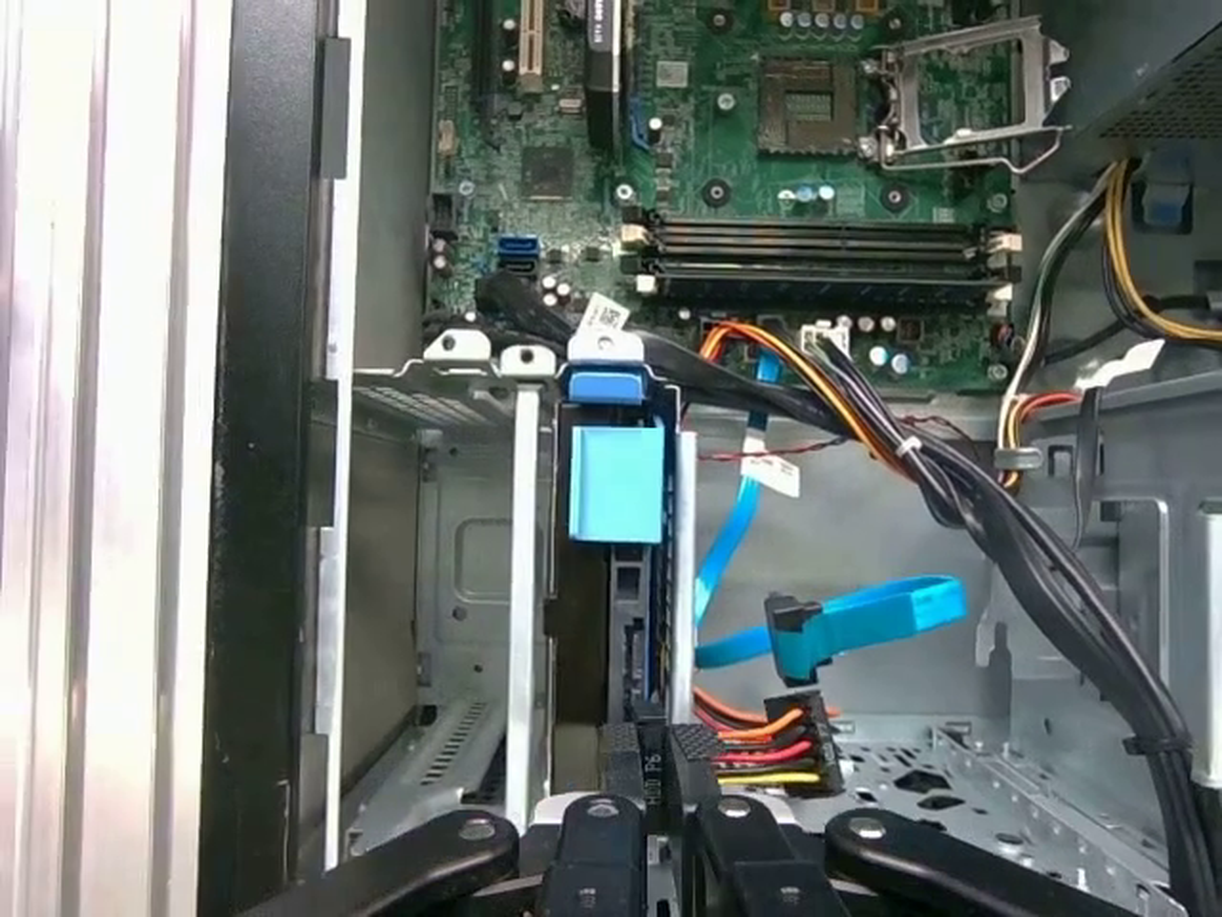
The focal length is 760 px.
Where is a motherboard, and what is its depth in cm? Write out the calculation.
Position in the image: (659, 157)
Edges: (432, 197), (1009, 197)
Apparent span = 1009 − 432 = 577 px
Real span ≈ 23.9 cm
Distance from the camera = focal length × real span / apparent span = 760 × 23.9 / 577 = 31.5 cm
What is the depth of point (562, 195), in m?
0.315
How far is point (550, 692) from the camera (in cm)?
17.6
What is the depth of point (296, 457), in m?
0.157
